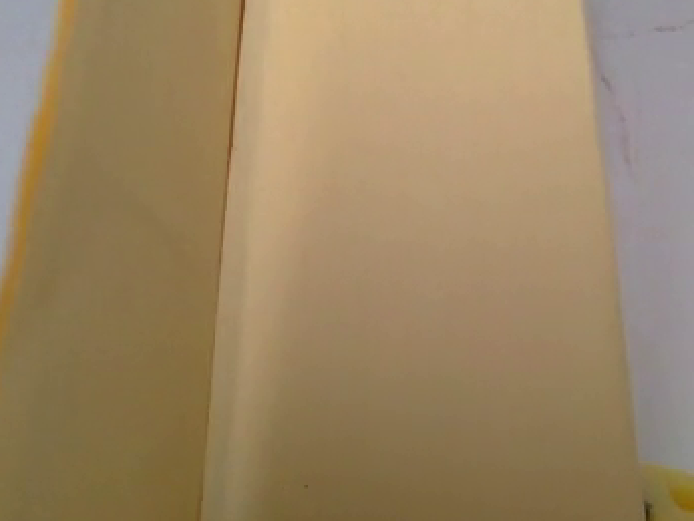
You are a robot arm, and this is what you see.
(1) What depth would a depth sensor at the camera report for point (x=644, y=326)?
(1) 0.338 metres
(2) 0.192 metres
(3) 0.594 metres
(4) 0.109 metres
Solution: (2) 0.192 metres
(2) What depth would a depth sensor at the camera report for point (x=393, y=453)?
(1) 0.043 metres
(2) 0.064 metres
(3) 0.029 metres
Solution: (2) 0.064 metres
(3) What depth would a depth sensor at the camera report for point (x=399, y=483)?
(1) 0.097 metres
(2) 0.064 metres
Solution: (2) 0.064 metres
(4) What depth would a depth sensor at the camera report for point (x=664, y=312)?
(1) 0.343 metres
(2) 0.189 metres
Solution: (2) 0.189 metres
